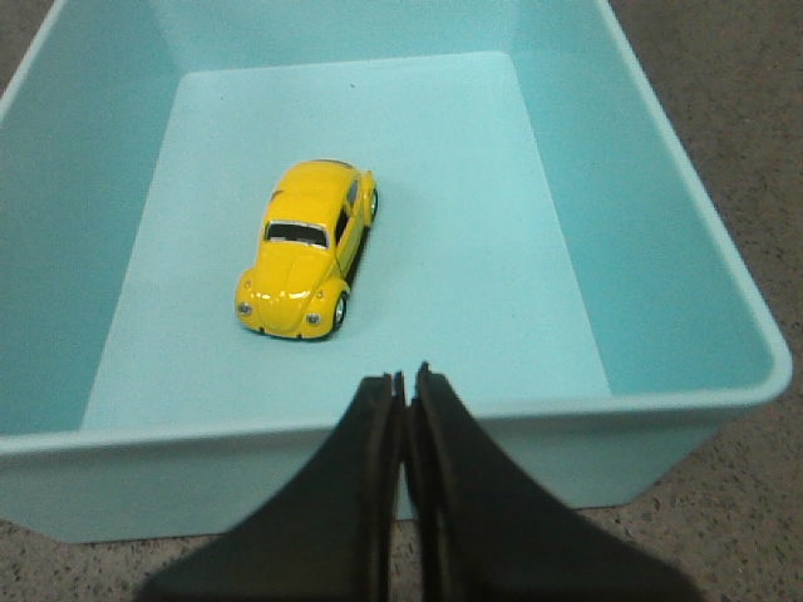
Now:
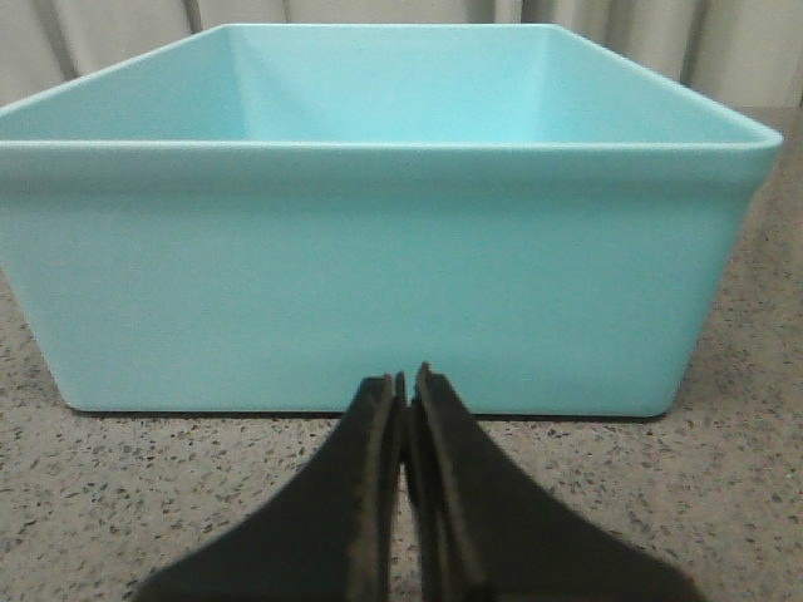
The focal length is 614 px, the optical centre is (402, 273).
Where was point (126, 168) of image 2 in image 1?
[42, 460]
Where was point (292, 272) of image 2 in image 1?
[252, 484]
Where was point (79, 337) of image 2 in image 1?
[46, 522]
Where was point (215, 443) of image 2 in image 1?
hidden
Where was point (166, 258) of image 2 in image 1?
[113, 489]
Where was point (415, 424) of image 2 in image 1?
on the gripper
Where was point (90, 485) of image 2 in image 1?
out of view
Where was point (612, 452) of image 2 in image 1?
hidden
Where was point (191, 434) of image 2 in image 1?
hidden
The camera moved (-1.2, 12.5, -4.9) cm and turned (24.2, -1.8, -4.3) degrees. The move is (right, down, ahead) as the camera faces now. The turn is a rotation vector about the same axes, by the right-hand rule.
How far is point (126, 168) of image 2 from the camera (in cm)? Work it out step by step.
Match in image 1: (42, 460)
Lens distortion: small
Corrected for the turn = (42, 460) rotated by (-24.2, 1.8, 4.3) degrees = (-46, 762)
Parallax in y = 762 - 168 = 594 px
Pixels from centre = 762 - 273 = 489 px
Depth = (focal length × move down - pixels from centre × move ahead) / parallax = (614 × 12.5 - 489 × (-4.9)) / 594 = (7675 - (-2396.1)) / 594 = 10071.1 / 594 = 17.0 cm
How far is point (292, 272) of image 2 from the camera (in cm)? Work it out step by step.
Match in image 1: (252, 484)
Lens distortion: small
Corrected for the turn = (252, 484) rotated by (-24.2, 1.8, 4.3) degrees = (201, 828)
Parallax in y = 828 - 272 = 556 px
Pixels from centre = 828 - 273 = 555 px
Depth = (focal length × move down - pixels from centre × move ahead) / parallax = (614 × 12.5 - 555 × (-4.9)) / 556 = (7675 - (-2719.5)) / 556 = 10394.5 / 556 = 18.7 cm
